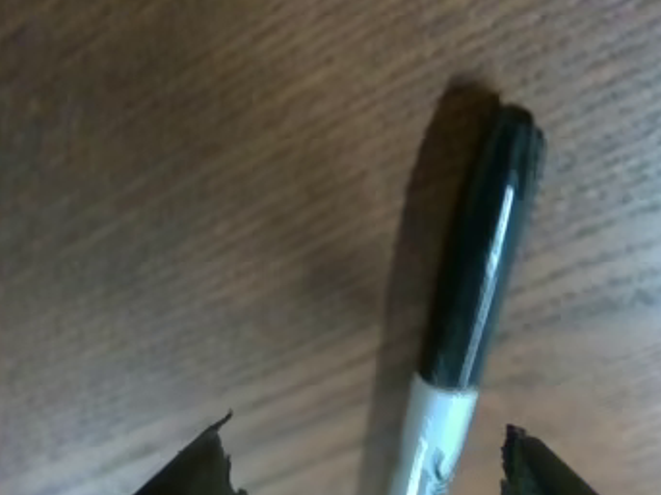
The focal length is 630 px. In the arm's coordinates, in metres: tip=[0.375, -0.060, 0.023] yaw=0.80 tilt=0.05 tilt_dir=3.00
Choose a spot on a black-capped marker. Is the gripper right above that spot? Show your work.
Black-capped marker: pixel (476, 259)
Spot straight below the gripper: (375, 345)
Offset right in the picture ≈ 0.018 m
Offset up in the picture ≈ 0.022 m
Picture right, in the arm's axes = (cos(yaw), sin(yaw)) = (cos(0.80), sin(0.80)) = (0.697, 0.717)
Picture up, in the arm's axes = (-sin(yaw), cos(yaw)) = (-0.717, 0.697)
Move = offset right × picture right + offset up × picture up = 0.018 × (0.697, 0.717) + 0.022 × (-0.717, 0.697) = (-0.003, 0.028) m
New position = tip + move = (0.375, -0.060) + (-0.003, 0.028) = (0.372, -0.032) m
Distance to move = √((-0.003)² + 0.028²) = 0.028 m
Lined up (within 0.02 m)? 0.028 ≥ 0.02, so no
